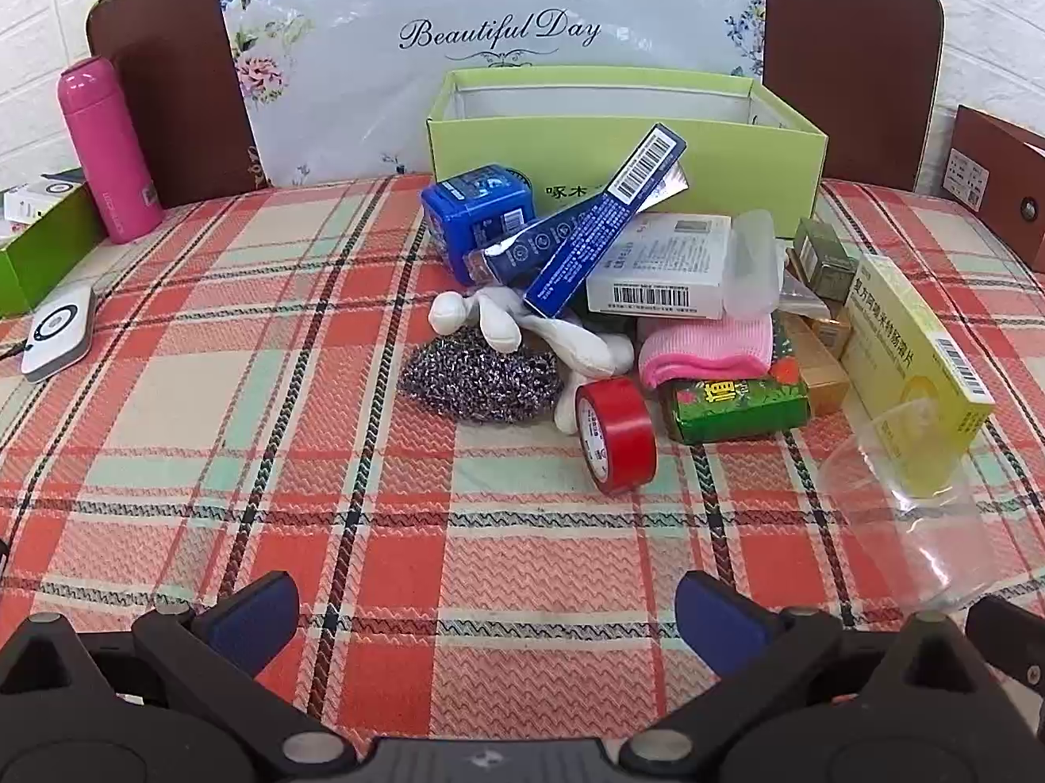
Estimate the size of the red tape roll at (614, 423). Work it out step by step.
True span: about 4.5 cm
Edge pixels: (605, 379), (627, 488)
Apparent span = sqrt((627 - 605)^2 + (488 - 379)^2) = 111 px
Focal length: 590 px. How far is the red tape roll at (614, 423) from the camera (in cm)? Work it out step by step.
Distance = focal length * true span / apparent span = 590 * 4.5 / 111 = 23.9 cm
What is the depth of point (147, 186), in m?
0.492
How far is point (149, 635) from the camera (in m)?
0.081
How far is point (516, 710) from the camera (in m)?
0.187
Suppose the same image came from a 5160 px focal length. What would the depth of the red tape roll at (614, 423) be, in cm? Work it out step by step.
Distance = focal length * true span / apparent span = 5160 * 4.5 / 111 = 209.2 cm
